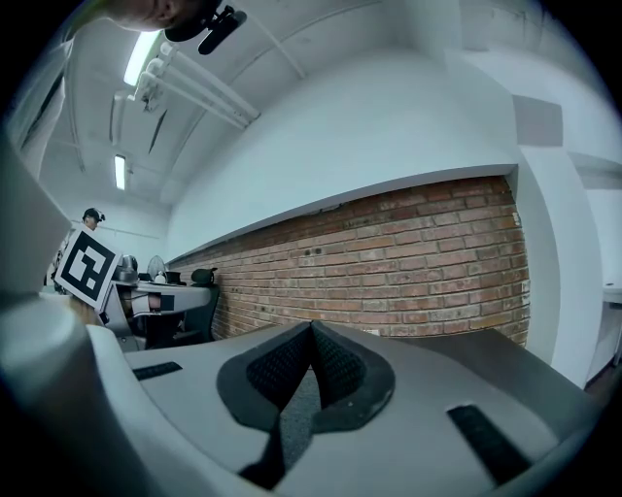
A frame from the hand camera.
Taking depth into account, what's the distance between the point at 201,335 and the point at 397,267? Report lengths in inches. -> 55.1
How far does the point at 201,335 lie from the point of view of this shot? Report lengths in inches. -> 34.7
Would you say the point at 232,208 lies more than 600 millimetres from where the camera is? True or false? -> True.
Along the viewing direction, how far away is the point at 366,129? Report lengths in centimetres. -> 61.5
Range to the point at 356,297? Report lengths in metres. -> 0.670
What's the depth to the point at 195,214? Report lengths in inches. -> 65.3
